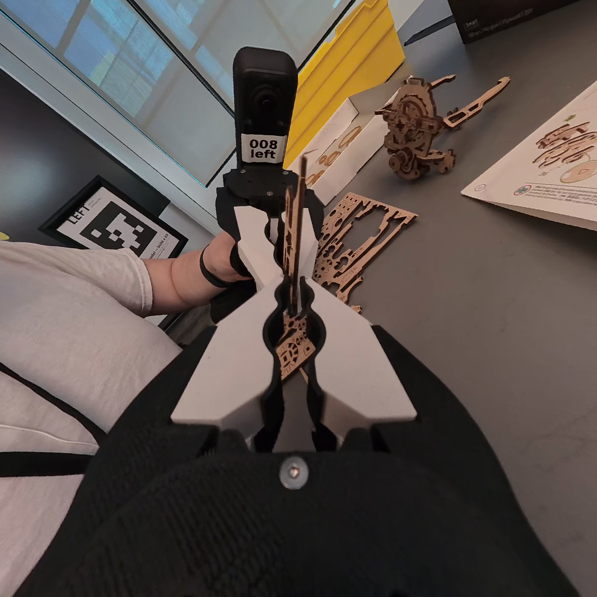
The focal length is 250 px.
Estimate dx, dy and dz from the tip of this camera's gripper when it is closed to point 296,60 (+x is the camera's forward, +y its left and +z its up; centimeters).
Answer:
(212.6, 1.4, 215.6)

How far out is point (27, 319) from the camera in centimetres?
25.3

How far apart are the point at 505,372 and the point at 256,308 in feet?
0.379

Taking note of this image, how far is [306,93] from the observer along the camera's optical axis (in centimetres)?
41.7

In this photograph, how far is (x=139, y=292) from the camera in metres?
0.388

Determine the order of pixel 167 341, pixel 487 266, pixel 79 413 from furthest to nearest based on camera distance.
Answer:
1. pixel 167 341
2. pixel 79 413
3. pixel 487 266

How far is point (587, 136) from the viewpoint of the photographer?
0.137 metres

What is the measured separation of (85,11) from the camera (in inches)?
74.79

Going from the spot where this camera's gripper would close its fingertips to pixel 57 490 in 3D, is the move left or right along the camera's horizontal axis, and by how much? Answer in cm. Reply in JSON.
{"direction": "left", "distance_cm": 19.1}

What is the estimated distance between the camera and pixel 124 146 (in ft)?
7.483

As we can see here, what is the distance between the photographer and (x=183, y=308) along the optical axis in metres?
0.441

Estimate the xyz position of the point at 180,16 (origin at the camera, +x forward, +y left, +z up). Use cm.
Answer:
(200.7, 94.3, 226.3)

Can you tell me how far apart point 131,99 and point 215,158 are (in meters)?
0.795

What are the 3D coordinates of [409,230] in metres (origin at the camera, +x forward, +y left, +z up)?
(0.205, -0.091, 0.056)

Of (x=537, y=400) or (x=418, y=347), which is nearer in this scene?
(x=537, y=400)

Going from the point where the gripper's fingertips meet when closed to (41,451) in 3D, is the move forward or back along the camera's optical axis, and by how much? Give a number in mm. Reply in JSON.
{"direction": "forward", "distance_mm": 52}

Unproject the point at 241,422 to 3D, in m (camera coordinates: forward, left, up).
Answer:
(0.066, 0.015, -0.033)

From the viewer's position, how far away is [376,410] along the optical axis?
6.6 cm

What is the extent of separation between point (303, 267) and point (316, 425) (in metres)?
0.107

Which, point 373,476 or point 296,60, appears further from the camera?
point 296,60

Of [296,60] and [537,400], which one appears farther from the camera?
[296,60]

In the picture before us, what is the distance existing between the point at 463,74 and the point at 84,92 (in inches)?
119.60

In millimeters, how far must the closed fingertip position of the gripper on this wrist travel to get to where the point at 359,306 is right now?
67

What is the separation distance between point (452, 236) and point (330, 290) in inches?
4.14

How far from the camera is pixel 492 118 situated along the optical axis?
20.7cm

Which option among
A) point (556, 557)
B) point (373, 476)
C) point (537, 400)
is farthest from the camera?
point (537, 400)

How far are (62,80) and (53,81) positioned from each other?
58mm
